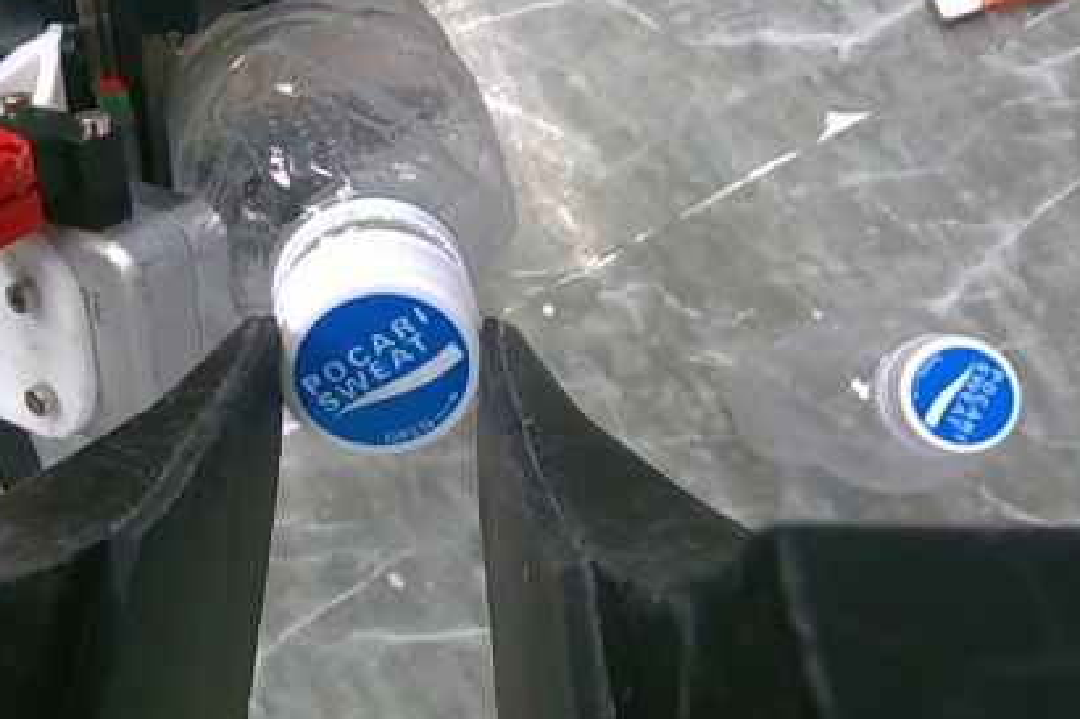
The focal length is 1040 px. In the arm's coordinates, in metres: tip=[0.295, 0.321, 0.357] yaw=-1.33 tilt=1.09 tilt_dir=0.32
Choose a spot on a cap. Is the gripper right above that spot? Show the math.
Cap: pixel (375, 304)
Where the gripper would land: (377, 346)
Gap right in the picture ≈ 0.002 m
Gap up in the picture ≈ 0.005 m
Picture right, in the arm's axes = (cos(yaw), sin(yaw)) = (cos(-1.33), sin(-1.33)) = (0.238, -0.971)
Picture up, in the arm's axes = (-sin(yaw), cos(yaw)) = (0.971, 0.238)
Move = gap right × picture right + gap up × picture up = 0.002 × (0.238, -0.971) + 0.005 × (0.971, 0.238) = (0.005, -0.001) m
Goal = tip + move = (0.295, 0.321) + (0.005, -0.001) = (0.300, 0.320) m
Length of the move = √(0.005² + (-0.001)²) = 0.005 m
Lined up (within 0.02 m)? 0.005 < 0.02, so yes
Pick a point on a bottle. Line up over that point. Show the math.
Bottle: pixel (878, 396)
Where the gripper would land: (377, 346)
Gap right in the picture ≈ 0.109 m
Gap up in the picture ≈ -0.002 m
Picture right, in the arm's axes = (cos(yaw), sin(yaw)) = (cos(-1.33), sin(-1.33)) = (0.238, -0.971)
Picture up, in the arm's axes = (-sin(yaw), cos(yaw)) = (0.971, 0.238)
Move = gap right × picture right + gap up × picture up = 0.109 × (0.238, -0.971) + (-0.002) × (0.971, 0.238) = (0.024, -0.106) m
Goal = tip + move = (0.295, 0.321) + (0.024, -0.106) = (0.319, 0.215) m
Length of the move = √(0.024² + (-0.106)²) = 0.109 m
Lined up to begin with (within 0.02 m)? 0.109 ≥ 0.02, so no
